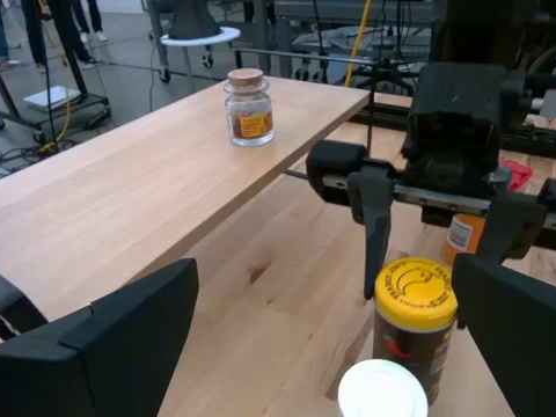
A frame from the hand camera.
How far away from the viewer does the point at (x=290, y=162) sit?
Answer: Estimated at 12.9 inches.
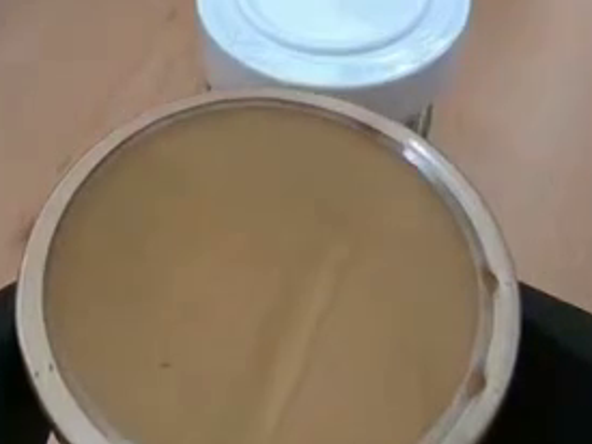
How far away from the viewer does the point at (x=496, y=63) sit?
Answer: Estimated at 10.0 inches.
